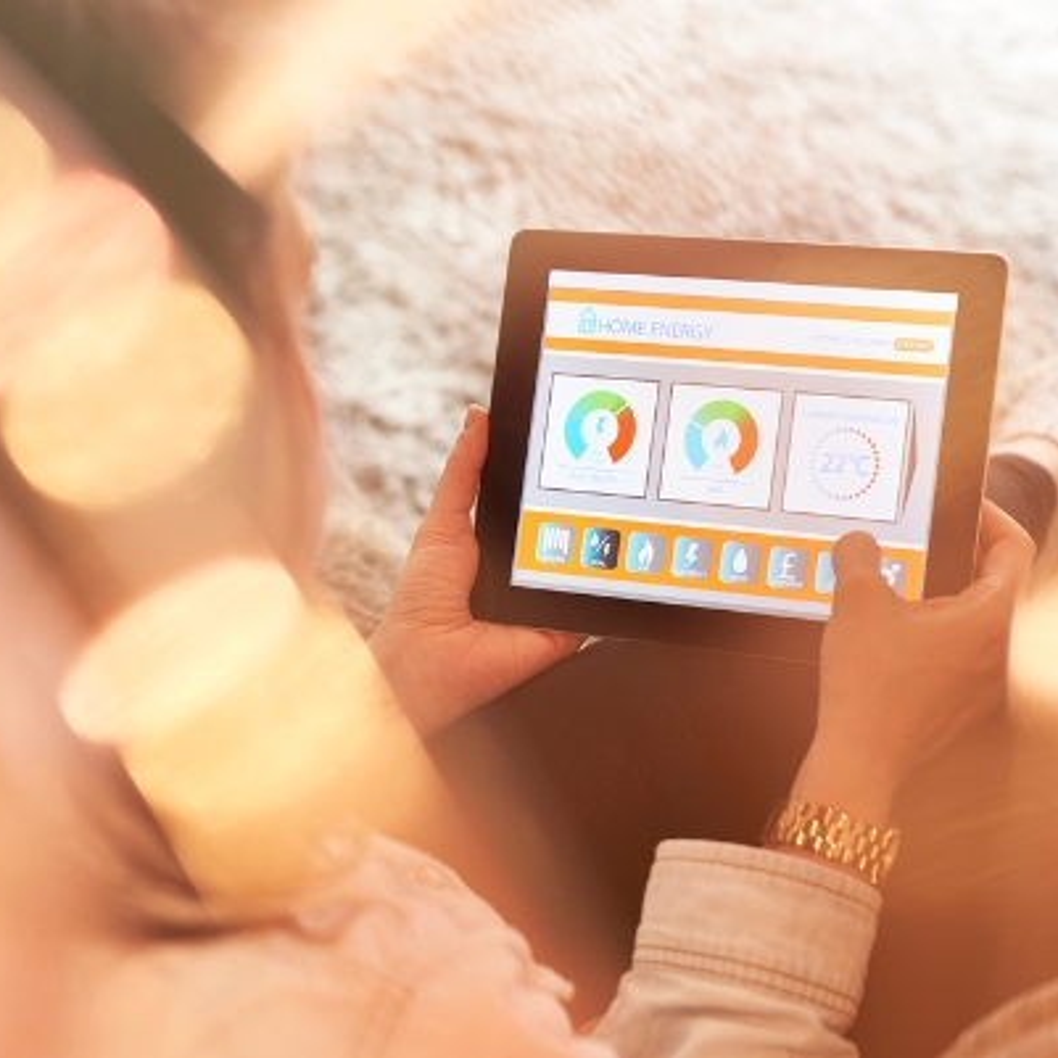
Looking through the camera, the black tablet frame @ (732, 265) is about 33 inches away.
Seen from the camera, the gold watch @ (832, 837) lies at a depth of 31 inches.
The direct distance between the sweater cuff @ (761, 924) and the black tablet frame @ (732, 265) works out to 12 inches.
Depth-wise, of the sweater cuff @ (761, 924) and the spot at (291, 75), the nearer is the sweater cuff @ (761, 924).
